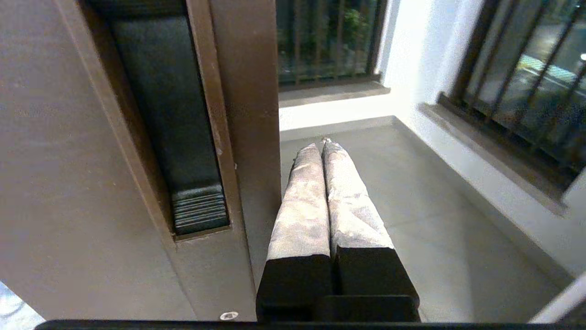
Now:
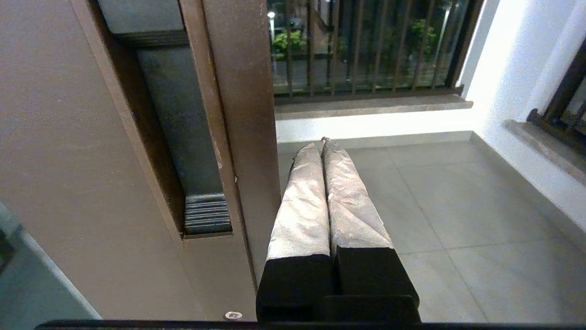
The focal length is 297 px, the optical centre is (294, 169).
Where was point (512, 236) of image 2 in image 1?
[430, 211]
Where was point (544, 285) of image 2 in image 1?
[457, 252]
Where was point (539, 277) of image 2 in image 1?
[453, 245]
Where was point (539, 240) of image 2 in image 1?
[453, 211]
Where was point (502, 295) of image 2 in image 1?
[423, 267]
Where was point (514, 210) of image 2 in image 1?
[431, 186]
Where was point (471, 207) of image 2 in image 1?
[394, 188]
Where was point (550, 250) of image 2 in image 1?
[461, 220]
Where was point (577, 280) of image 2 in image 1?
[482, 243]
